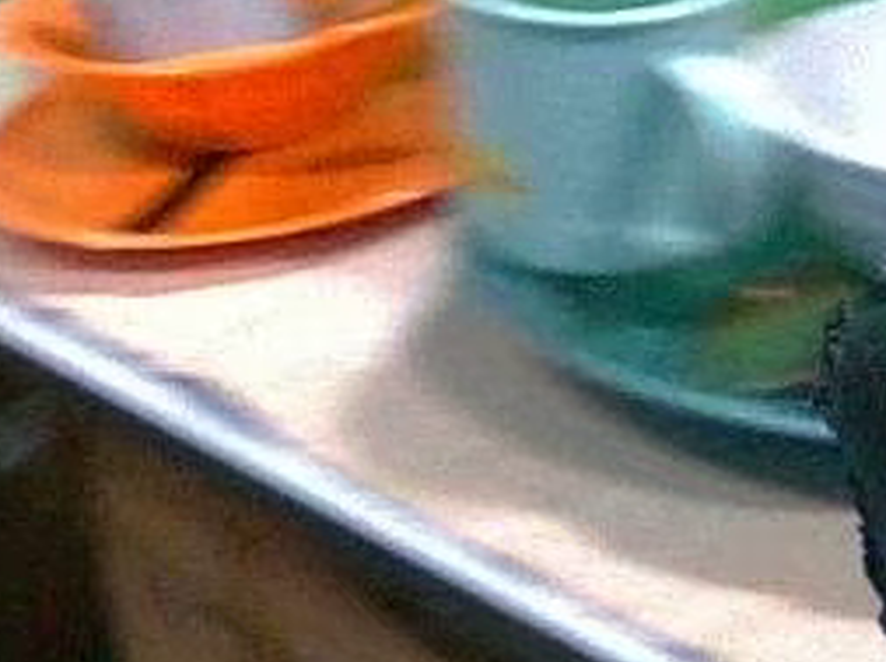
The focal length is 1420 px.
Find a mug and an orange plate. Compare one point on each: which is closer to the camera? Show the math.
Mug: pixel (597, 173), depth ~ 33.7 cm
Orange plate: pixel (64, 173), depth ~ 50.2 cm
Comparison: 33.7 < 50.2
Closer: mug
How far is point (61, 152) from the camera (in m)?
0.517
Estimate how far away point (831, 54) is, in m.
0.369
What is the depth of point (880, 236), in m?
0.317
